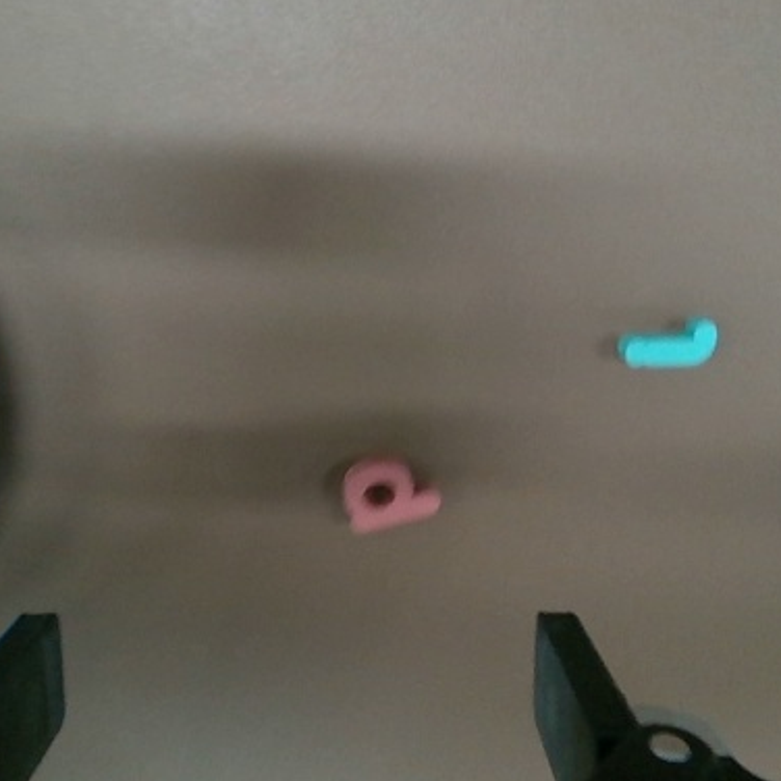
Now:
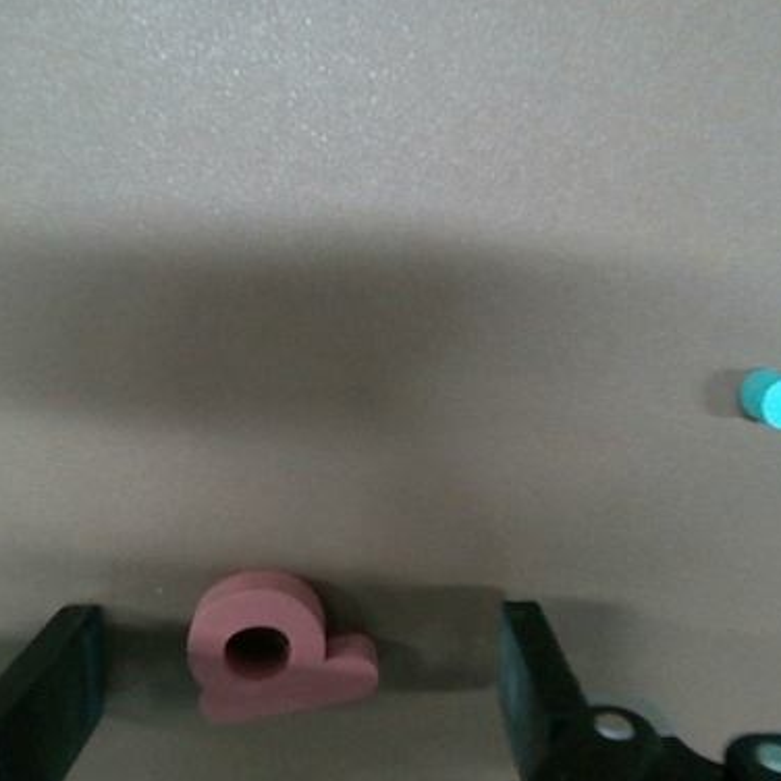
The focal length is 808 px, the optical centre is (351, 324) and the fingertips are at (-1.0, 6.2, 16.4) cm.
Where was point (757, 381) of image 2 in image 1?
[623, 340]
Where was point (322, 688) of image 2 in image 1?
[413, 512]
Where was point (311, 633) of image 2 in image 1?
[405, 484]
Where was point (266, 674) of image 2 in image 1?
[384, 507]
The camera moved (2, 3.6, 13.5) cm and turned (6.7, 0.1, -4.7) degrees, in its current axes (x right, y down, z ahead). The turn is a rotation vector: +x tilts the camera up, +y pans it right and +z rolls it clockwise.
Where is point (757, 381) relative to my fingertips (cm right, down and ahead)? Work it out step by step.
Same point in image 1: (623, 340)
Lens distortion: small
Without the rotation = (623, 340) rotated by (-6.7, -0.1, 4.7) degrees = (618, 458)
Disparity in x = 618 − 757 = -139 px
Pixels from centre = 618 − 351 = 267 px
Depth = (focal length × move right − pixels from centre × move ahead) / disparity = (808 × 2 − 267 × 13.5) / (-139) = (1616 − 3604.5) / (-139) = -1988.5 / (-139) = 14.3 cm
Right of the camera = (x − centre x) × depth / focal length = (757 − 351) × 14.3 / 808 = 7.2 cm
Down from the camera = (y − centre y) × depth / focal length = (381 − 324) × 14.3 / 808 = 1.0 cm
From the fingertips = (right, down, depth) − fingertips = (7.2, 1.0, 14.3) − (-1.0, 6.2, 16.4) = (8.2, -5.2, -2.1) cm
Between the fingers? no
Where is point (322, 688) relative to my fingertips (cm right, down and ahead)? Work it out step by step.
Same point in image 1: (413, 512)
Lens distortion: small
Without the rotation = (413, 512) rotated by (-6.7, -0.1, 4.7) degrees = (394, 619)
Disparity in x = 394 − 322 = 72 px
Pixels from centre = 394 − 351 = 43 px
Depth = (focal length × move right − pixels from centre × move ahead) / disparity = (808 × 2 − 43 × 13.5) / 72 = (1616 − 580.5) / 72 = 1035.5 / 72 = 14.4 cm
Right of the camera = (x − centre x) × depth / focal length = (322 − 351) × 14.4 / 808 = -0.5 cm
Down from the camera = (y − centre y) × depth / focal length = (688 − 324) × 14.4 / 808 = 6.5 cm
From the fingertips = (right, down, depth) − fingertips = (-0.5, 6.5, 14.4) − (-1.0, 6.2, 16.4) = (0.5, 0.3, -2.0) cm
Between the fingers? yes
